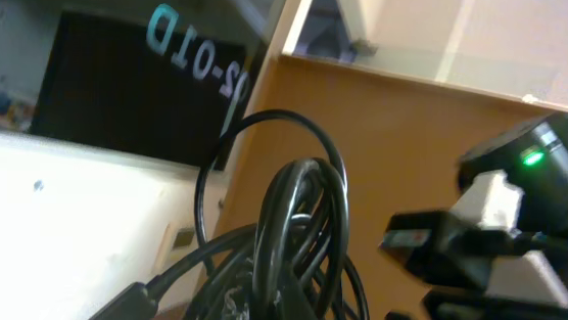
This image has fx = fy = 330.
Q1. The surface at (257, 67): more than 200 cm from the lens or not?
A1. No.

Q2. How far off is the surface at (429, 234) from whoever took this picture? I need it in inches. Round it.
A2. 7 in.

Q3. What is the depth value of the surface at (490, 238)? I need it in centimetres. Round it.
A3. 18 cm.

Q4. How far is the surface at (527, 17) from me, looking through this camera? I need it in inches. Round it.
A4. 75 in.

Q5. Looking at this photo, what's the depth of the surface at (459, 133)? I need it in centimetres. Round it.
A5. 78 cm.

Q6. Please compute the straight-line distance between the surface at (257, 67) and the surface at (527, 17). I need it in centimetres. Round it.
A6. 176 cm.

